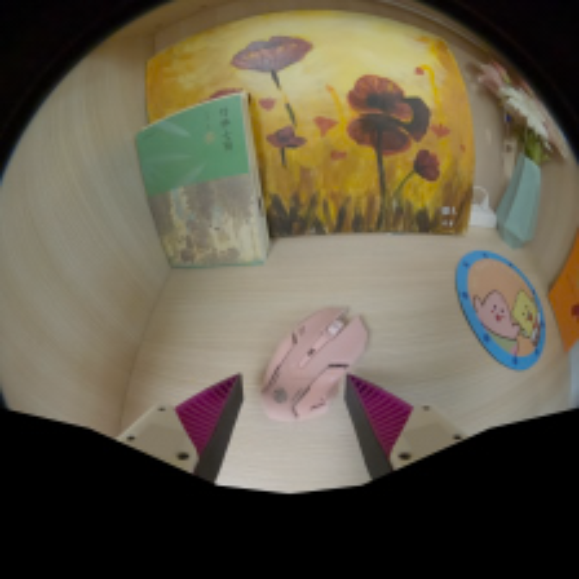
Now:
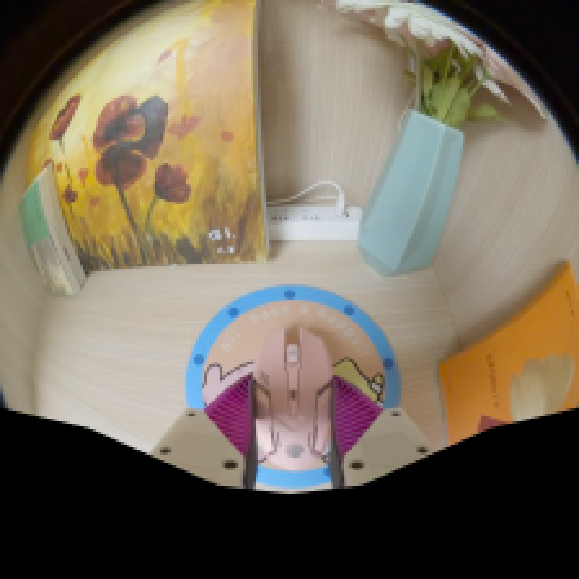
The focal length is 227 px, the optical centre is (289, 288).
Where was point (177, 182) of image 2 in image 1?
[431, 165]
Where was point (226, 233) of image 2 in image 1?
[452, 210]
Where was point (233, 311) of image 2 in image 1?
[465, 264]
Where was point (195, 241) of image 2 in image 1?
[431, 213]
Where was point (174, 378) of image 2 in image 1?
[455, 312]
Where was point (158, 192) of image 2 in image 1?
[416, 168]
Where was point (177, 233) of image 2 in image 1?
[419, 204]
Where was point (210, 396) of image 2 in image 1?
[484, 317]
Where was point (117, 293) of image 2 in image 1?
[348, 254]
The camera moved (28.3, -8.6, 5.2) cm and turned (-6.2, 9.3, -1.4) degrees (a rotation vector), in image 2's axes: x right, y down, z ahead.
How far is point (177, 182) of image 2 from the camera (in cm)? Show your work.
Match in image 1: (431, 165)
Lens distortion: too large to triangulate
Estimated depth ≈ 19.3 cm
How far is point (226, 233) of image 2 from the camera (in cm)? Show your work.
Match in image 1: (452, 210)
Lens distortion: too large to triangulate
Estimated depth ≈ 24.2 cm
